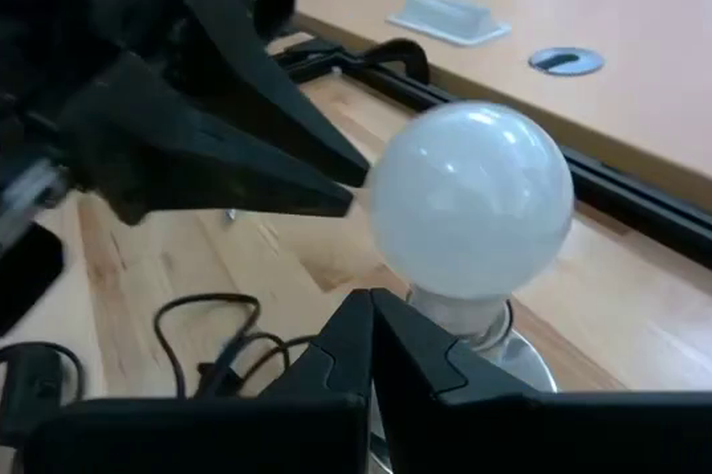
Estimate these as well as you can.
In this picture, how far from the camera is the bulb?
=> around 0.109 metres
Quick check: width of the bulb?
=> around 0.054 metres
